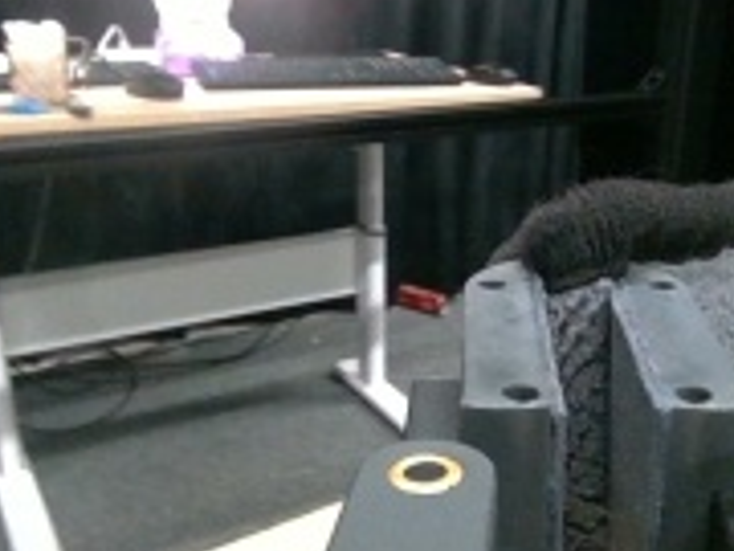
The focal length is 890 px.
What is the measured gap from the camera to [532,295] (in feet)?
0.331

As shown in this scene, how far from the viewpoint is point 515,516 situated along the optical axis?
7.9cm

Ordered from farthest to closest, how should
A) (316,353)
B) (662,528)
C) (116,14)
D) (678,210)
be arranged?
(316,353)
(116,14)
(678,210)
(662,528)

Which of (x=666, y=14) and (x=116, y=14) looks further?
(x=116, y=14)

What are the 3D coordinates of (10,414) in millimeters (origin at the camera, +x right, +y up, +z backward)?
(-619, -246, -1646)

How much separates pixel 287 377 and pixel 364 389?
20.7 cm

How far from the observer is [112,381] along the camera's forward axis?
206.6 cm

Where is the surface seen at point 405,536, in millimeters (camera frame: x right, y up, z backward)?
(3, -19, -63)

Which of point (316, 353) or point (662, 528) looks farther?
point (316, 353)

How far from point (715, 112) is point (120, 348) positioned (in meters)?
1.463

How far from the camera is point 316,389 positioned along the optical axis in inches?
79.80

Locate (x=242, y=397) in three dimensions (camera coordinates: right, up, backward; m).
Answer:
(-0.264, -0.270, -1.992)

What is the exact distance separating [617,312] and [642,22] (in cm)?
147.3

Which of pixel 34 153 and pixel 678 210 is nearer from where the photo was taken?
pixel 678 210

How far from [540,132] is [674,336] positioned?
244.7 cm

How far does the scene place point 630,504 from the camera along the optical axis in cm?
8.6

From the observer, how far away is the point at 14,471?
1.657m

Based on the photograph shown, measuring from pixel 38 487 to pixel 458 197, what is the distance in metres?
1.266

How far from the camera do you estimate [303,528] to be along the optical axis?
571mm

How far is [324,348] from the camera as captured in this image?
7.276ft

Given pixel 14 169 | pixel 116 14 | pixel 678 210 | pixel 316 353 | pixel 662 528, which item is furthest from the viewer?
pixel 316 353

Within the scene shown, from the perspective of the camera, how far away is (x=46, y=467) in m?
1.749

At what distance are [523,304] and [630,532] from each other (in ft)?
0.088
